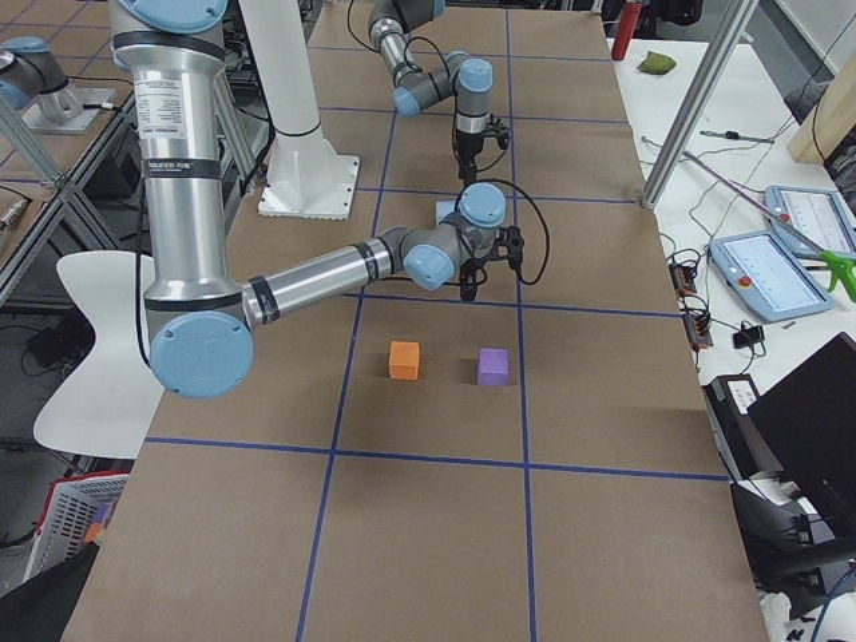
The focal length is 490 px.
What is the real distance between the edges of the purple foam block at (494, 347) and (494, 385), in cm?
8.6
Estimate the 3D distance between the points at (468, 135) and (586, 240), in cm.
43.7
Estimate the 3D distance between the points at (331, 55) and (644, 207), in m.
1.320
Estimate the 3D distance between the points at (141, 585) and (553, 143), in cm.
157.0
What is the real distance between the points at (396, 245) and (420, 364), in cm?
34.5
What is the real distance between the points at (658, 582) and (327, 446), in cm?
67.1
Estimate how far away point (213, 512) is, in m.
0.952
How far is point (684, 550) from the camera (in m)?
0.912
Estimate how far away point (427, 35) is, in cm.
200.7
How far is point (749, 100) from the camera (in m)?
1.943
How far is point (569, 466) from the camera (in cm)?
100.4
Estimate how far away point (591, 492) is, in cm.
97.4
